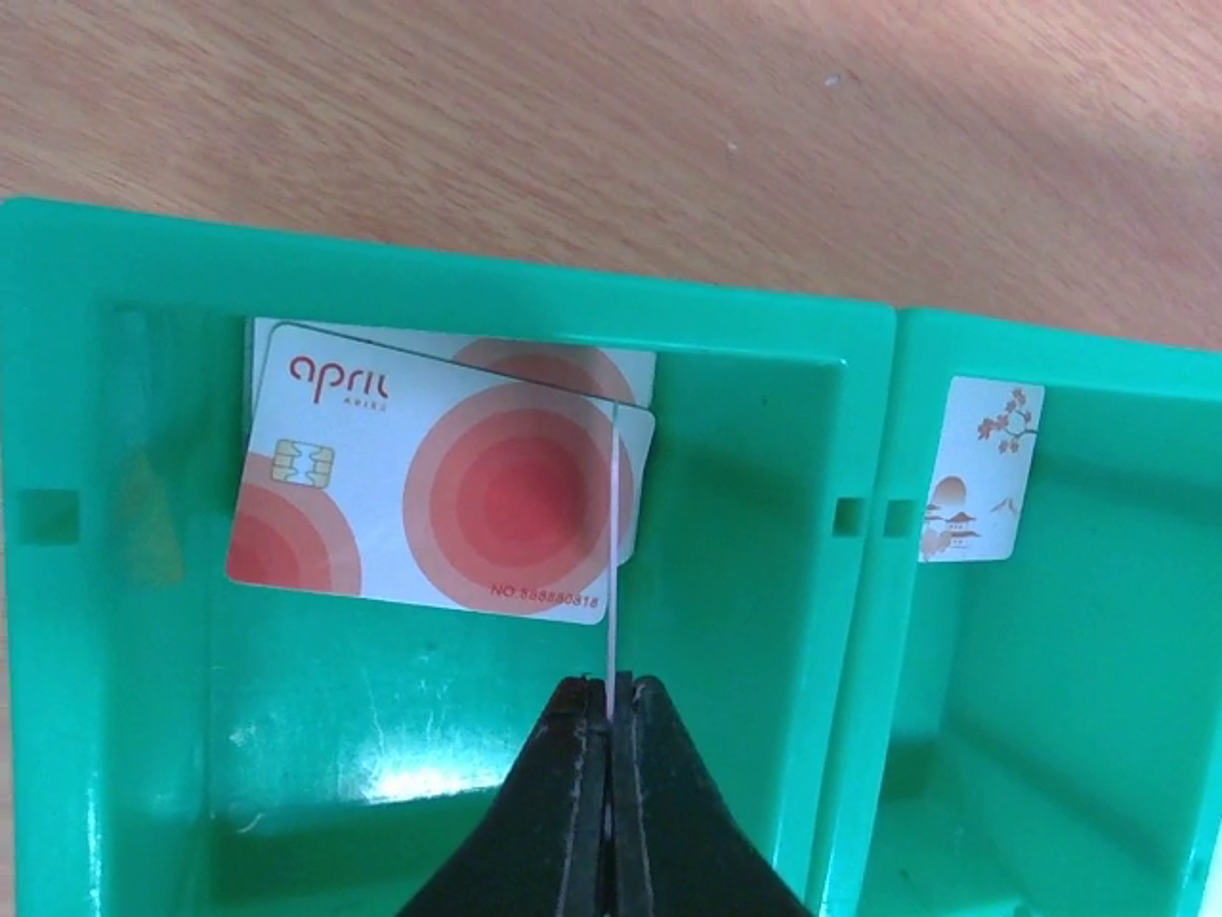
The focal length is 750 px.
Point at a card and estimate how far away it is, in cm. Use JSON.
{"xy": [413, 478], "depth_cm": 16.1}
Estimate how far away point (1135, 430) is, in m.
0.193
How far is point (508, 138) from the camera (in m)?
0.169
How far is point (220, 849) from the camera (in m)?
0.175
